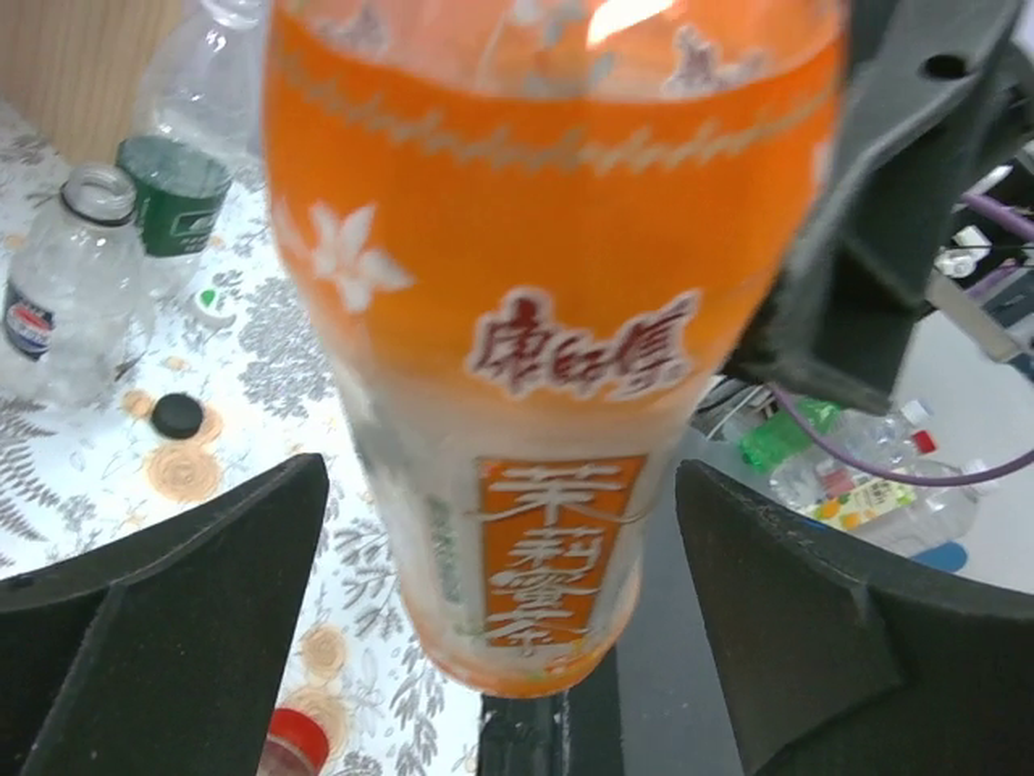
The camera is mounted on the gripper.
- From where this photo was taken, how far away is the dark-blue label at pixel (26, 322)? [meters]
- Roughly 0.320 m from the viewpoint.
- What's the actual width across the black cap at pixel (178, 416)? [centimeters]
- Around 2.9 cm, I'd say.
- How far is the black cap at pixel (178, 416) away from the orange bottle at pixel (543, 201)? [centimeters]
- Just about 41.6 cm.
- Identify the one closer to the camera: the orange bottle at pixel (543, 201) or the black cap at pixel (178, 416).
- The orange bottle is in front.
